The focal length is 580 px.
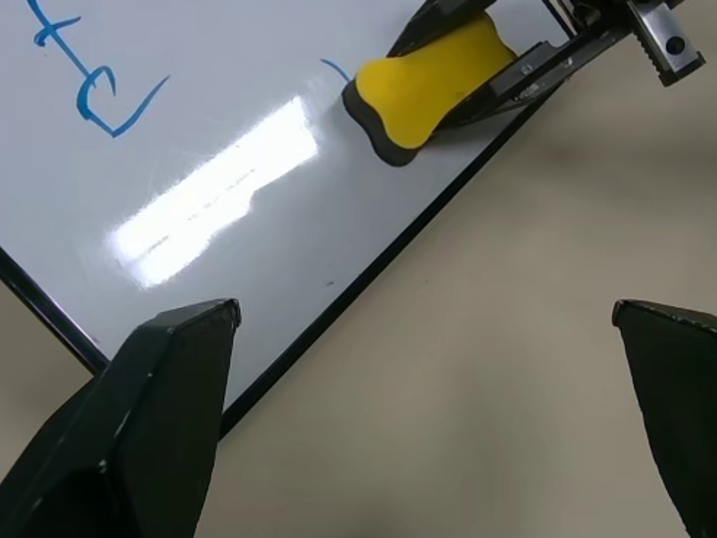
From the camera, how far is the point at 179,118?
0.180 meters

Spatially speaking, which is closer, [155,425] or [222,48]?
[155,425]

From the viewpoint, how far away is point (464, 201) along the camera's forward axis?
0.239 m

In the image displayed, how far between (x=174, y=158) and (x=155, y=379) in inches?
4.83

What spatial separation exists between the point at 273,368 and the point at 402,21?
14.9 centimetres

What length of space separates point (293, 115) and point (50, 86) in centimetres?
7.4

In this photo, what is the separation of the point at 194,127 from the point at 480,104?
0.340 ft

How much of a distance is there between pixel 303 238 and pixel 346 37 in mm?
83

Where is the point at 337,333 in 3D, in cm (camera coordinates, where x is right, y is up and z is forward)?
(-0.7, -2.2, 19.8)

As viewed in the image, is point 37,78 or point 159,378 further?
point 37,78

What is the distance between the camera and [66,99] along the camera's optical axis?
165mm

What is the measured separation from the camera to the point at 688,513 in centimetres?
7.8

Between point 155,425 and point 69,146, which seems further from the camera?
point 69,146

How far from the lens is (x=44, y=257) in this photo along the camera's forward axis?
15.4 centimetres

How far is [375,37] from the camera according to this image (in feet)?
0.732

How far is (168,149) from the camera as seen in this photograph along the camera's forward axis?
0.580ft

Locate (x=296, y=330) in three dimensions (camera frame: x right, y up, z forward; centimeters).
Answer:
(-2.0, -1.9, 18.3)

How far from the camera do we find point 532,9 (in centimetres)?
26.6

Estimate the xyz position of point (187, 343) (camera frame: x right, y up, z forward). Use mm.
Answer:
(-23, -10, 80)

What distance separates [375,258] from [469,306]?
3.8 centimetres

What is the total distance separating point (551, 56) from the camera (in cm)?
21.0
